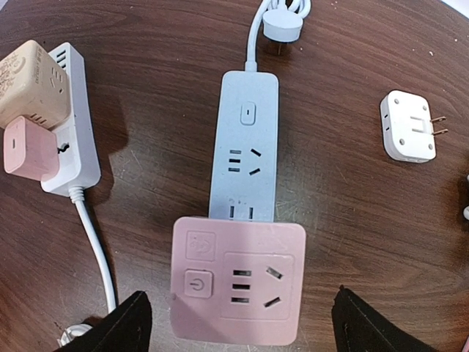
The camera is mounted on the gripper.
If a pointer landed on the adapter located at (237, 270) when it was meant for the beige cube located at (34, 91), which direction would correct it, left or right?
left
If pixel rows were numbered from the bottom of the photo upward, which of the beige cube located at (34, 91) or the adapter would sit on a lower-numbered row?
the adapter
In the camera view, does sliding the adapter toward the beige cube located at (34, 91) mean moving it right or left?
left
